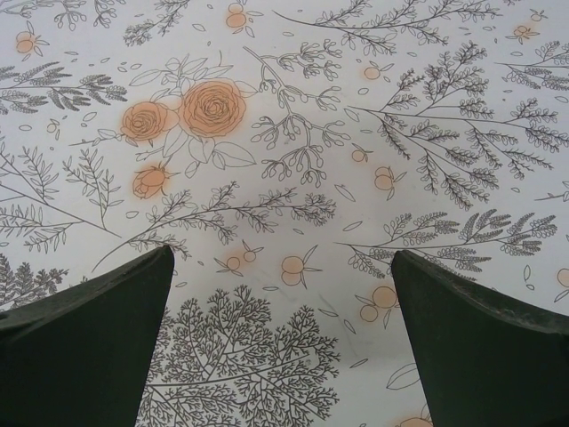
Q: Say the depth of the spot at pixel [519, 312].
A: 8.1 cm
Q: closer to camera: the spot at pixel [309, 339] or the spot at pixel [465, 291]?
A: The spot at pixel [465, 291]
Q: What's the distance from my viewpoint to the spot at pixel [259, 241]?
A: 18.3 cm
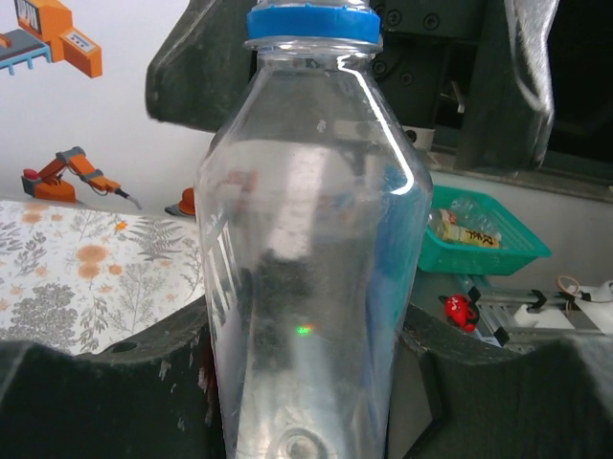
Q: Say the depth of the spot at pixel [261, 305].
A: 8.2 cm
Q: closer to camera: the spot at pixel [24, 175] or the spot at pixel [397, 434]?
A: The spot at pixel [397, 434]
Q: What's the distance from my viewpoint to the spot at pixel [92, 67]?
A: 64.1 cm
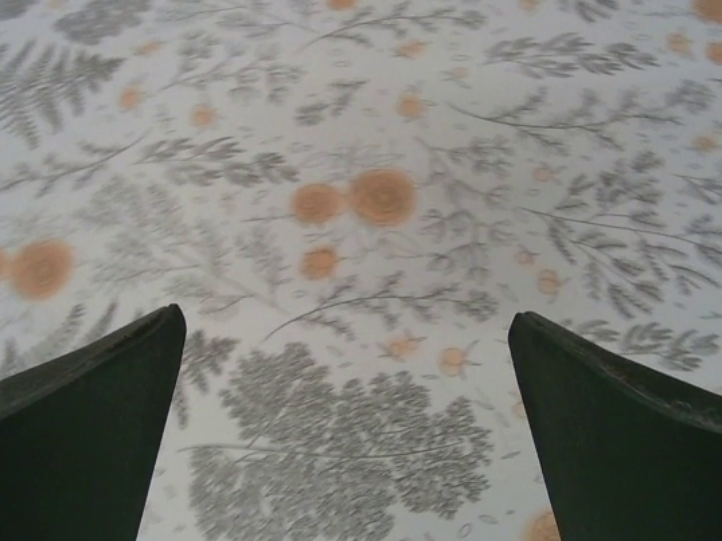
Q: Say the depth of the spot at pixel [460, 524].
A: 26.0 cm
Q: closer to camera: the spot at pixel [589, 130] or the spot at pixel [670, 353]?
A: The spot at pixel [670, 353]
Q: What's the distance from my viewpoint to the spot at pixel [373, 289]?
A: 30.1 cm
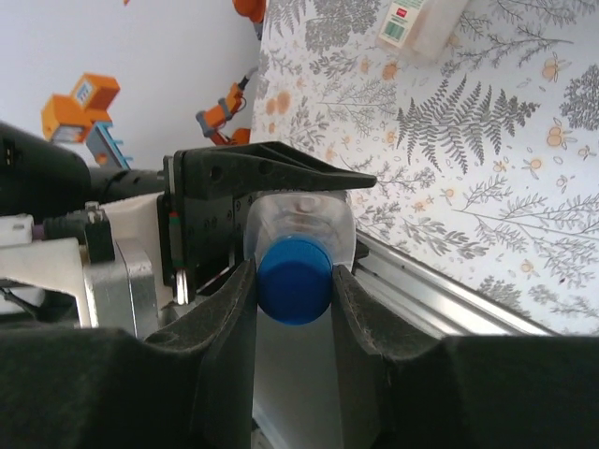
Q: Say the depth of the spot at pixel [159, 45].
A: 65.1 cm
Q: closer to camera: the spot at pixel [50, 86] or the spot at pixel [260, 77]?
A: The spot at pixel [50, 86]
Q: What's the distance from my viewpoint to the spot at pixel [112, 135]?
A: 65.5 cm
